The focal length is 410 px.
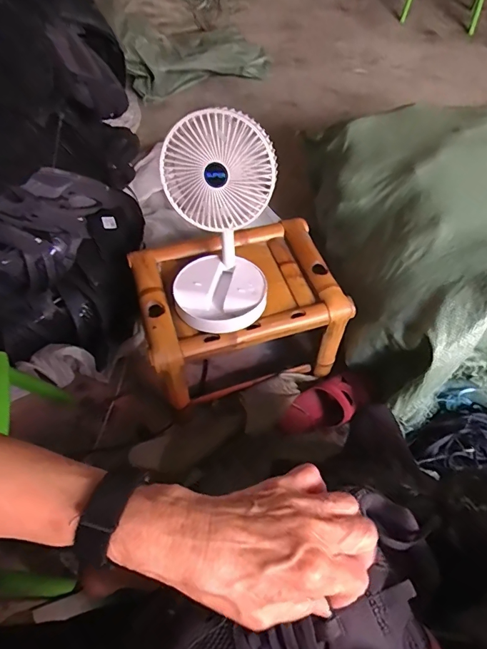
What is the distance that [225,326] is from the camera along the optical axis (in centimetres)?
68.6

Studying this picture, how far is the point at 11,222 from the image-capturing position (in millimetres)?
712

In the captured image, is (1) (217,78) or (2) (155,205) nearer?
(2) (155,205)

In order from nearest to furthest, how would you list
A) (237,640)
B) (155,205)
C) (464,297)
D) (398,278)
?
1. (237,640)
2. (464,297)
3. (398,278)
4. (155,205)

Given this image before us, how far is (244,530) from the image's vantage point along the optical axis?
243mm

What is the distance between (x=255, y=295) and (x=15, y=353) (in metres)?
0.550

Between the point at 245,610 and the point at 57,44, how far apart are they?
961mm

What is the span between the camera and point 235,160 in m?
0.580

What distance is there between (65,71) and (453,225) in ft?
2.575

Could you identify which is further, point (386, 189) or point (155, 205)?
point (155, 205)

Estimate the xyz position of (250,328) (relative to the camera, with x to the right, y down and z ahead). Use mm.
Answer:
(13, 7, 707)

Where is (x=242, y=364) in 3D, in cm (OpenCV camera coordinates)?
(-0.3, 9.5, 97.6)

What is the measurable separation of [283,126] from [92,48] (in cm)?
93.9

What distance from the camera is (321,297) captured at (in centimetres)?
75.1

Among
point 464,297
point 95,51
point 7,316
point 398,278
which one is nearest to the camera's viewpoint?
point 464,297

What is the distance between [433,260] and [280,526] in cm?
60.2

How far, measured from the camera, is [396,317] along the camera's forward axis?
27.97 inches

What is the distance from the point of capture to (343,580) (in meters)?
0.243

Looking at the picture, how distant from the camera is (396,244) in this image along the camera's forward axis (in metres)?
0.776

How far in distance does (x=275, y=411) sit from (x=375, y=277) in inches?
12.88

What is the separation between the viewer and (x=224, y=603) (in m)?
0.232

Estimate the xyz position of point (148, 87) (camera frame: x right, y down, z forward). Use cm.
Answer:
(-39.3, -98.5, 171.9)

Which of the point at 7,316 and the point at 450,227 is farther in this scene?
the point at 7,316
